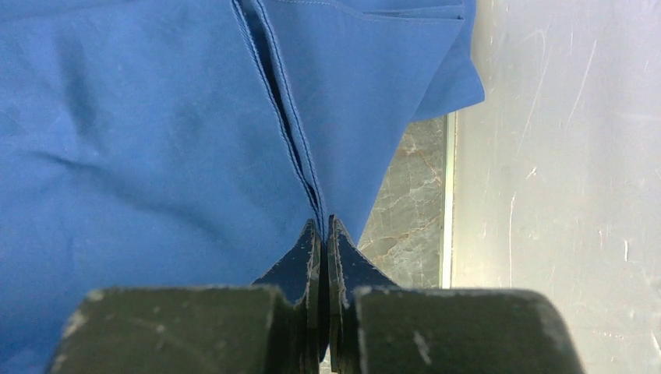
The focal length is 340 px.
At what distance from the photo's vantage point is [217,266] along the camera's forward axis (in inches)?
10.82

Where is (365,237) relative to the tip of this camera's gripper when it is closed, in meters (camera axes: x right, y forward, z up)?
(0.035, 0.156, -0.028)

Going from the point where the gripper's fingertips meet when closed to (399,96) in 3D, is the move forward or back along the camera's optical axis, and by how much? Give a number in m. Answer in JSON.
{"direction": "forward", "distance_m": 0.098}

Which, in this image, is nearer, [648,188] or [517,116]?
[648,188]

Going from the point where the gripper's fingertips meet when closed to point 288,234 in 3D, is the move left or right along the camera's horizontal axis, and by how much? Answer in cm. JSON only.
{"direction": "left", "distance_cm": 3.2}

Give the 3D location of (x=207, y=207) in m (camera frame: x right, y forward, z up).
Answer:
(-0.096, 0.266, -0.015)

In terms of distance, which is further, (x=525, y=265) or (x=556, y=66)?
(x=525, y=265)

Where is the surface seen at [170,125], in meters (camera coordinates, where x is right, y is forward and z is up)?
(-0.117, 0.249, 0.047)

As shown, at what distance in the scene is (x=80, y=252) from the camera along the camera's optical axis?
9.83 inches

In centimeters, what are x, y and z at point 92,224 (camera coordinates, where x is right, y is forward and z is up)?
(-17.7, 25.1, -2.7)

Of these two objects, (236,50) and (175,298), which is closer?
(175,298)

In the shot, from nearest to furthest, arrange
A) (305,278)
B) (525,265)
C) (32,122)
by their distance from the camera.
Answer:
1. (305,278)
2. (32,122)
3. (525,265)

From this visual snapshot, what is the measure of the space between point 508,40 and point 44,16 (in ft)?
1.165

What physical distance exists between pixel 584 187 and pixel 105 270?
35.7cm

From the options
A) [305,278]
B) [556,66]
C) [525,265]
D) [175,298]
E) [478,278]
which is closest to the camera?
[175,298]

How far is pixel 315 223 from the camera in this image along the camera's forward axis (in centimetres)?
13.4

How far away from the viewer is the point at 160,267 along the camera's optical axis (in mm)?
263

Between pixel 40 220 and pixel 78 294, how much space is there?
6.1cm

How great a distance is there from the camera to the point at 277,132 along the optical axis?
26.4cm

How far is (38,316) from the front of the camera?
248 millimetres

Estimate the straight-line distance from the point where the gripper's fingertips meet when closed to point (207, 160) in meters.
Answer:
0.147

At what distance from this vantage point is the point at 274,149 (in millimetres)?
266

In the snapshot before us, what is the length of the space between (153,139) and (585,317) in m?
0.339

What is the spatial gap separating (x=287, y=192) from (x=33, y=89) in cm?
18.2

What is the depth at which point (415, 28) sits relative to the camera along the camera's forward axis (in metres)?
0.257

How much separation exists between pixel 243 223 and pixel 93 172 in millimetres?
115

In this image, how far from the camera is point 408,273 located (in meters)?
0.321
